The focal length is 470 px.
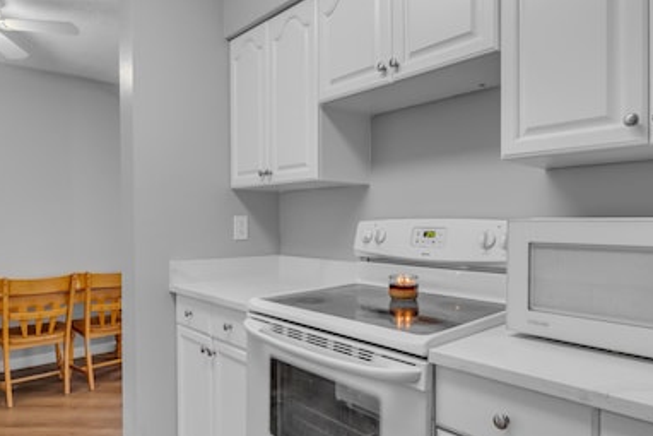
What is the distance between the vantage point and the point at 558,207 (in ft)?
4.96

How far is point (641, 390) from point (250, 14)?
2125mm

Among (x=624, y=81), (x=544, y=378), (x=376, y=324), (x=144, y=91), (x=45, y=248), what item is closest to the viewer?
(x=544, y=378)

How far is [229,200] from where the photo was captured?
2466mm

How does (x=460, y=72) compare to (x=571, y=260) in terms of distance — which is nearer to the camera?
(x=571, y=260)

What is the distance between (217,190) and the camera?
242 cm

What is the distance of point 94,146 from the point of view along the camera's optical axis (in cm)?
436

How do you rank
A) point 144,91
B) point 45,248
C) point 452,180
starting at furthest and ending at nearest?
point 45,248, point 144,91, point 452,180

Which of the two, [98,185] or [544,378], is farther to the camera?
[98,185]

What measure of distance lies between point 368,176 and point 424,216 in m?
0.35

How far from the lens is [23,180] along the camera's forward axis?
3.99 m

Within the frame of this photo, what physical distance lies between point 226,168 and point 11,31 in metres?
1.99

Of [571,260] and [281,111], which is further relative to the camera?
[281,111]

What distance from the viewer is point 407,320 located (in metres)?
1.35

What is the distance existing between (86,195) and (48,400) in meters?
1.81

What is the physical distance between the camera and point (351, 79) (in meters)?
1.78

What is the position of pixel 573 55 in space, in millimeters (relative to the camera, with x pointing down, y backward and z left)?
(-410, -1172, -623)

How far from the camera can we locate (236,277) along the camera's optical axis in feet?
7.96

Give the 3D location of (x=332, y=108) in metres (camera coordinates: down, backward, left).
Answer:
(-0.47, -1.99, -0.03)

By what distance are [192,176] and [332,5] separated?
1048mm

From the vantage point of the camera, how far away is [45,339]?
3.41 m

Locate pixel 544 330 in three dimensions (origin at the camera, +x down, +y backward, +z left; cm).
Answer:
(28, -118, -55)

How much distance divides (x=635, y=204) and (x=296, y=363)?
1101 mm
